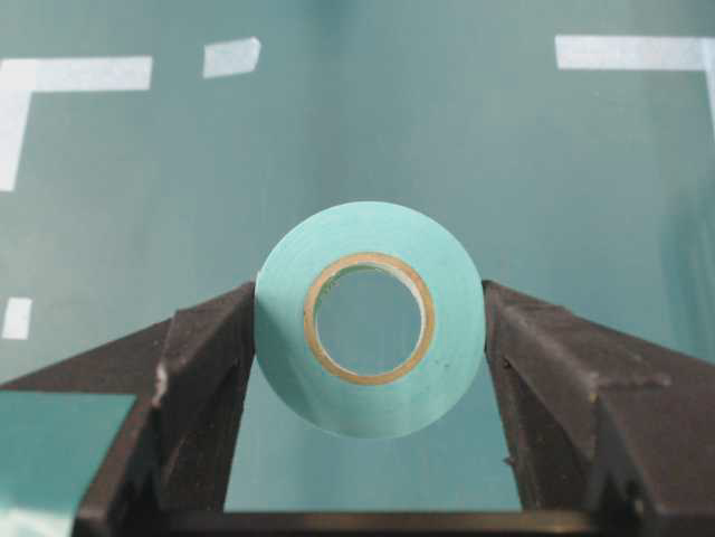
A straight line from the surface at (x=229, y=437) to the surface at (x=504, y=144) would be 0.236 metres long.
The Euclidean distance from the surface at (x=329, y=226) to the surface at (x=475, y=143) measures 0.183 metres.
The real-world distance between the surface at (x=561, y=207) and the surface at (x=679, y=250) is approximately 0.053 metres.
